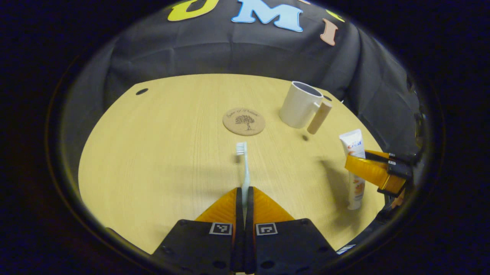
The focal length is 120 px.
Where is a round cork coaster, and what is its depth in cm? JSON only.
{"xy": [244, 121], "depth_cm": 26.5}
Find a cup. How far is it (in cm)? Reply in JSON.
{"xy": [303, 103], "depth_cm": 23.3}
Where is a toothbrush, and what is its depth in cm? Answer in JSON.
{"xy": [242, 144], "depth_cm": 18.2}
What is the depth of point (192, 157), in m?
0.19
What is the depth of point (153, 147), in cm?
18.5
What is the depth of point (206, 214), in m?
0.08
